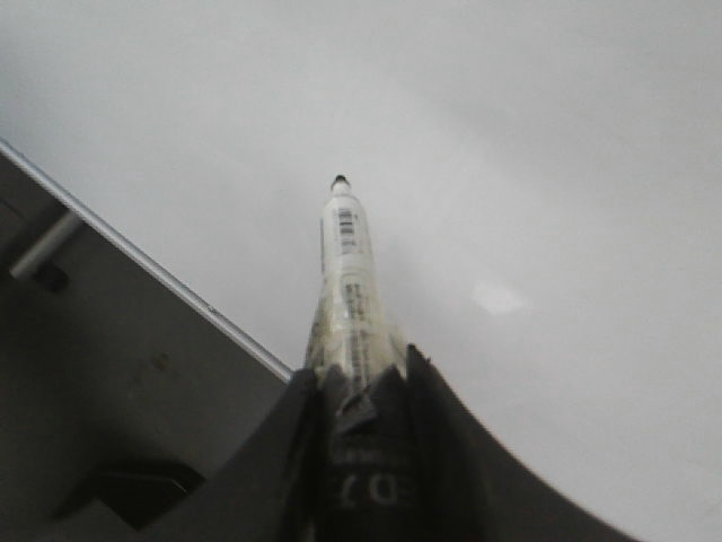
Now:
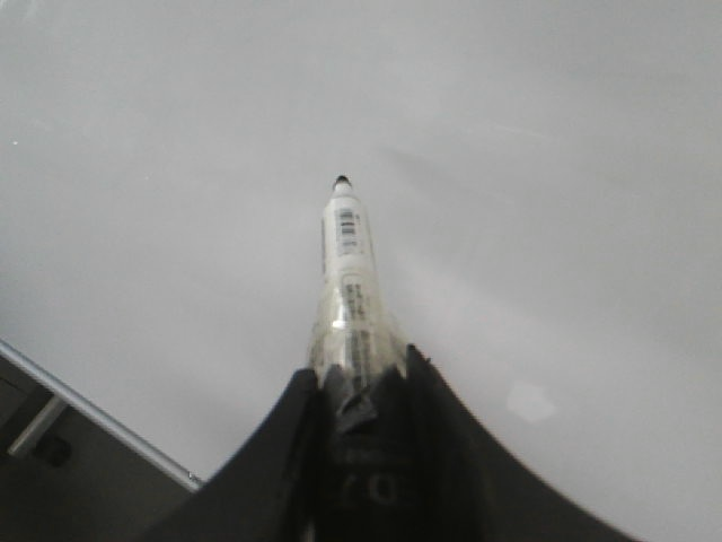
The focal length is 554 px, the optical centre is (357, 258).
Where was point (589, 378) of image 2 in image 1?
[552, 286]
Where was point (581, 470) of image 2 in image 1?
[530, 351]
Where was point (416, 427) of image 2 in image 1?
on the gripper
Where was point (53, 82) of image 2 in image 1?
out of view
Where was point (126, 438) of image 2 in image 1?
[154, 277]
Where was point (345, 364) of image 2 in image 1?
moved
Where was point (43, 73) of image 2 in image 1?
out of view
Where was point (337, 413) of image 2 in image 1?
on the gripper
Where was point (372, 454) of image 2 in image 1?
on the gripper
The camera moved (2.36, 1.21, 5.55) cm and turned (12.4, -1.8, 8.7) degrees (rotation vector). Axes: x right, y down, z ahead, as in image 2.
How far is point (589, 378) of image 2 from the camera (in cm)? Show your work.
In image 1: (552, 286)
Lens distortion: small
Without the rotation = (552, 286) rotated by (-12.4, 1.8, -8.7) degrees = (589, 377)
Disparity in y = 377 - 378 = -1 px, too small to triangulate
Depth ~ 22.9 cm
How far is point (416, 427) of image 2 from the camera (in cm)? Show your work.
In image 1: it moves with the camera, so can't triangulate
Depth ~ 9.1 cm
